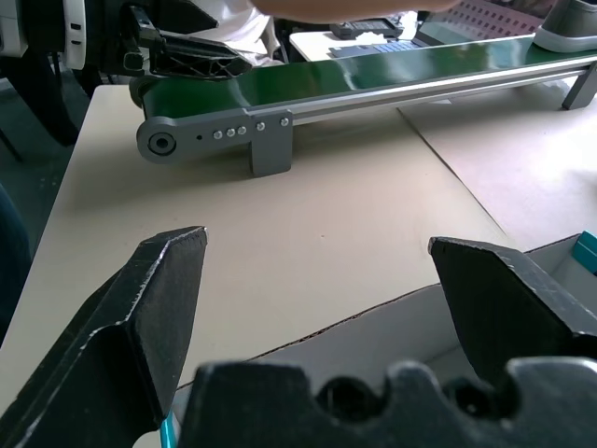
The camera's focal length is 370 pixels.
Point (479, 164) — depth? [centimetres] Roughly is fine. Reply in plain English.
From the lens, point (479, 164) is about 40cm away.

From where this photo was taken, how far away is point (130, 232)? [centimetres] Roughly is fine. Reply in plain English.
From where the picture was taken, point (130, 232) is about 31cm away.

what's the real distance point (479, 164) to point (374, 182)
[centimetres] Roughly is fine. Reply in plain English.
Point (479, 164) and point (374, 182) sit about 12cm from each other.

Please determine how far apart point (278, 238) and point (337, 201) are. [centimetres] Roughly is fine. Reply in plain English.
The 3D distance between point (278, 238) and point (337, 201) comes to 7cm.

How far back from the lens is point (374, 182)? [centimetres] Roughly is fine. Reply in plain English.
Point (374, 182) is at a depth of 37cm.

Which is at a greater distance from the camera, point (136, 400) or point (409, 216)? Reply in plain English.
Given point (136, 400) and point (409, 216), the farther one from the lens is point (409, 216).

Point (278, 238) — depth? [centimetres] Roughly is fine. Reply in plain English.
The range from the camera to point (278, 238) is 31cm.

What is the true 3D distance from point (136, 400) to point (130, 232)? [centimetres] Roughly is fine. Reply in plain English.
Point (136, 400) and point (130, 232) sit about 27cm from each other.

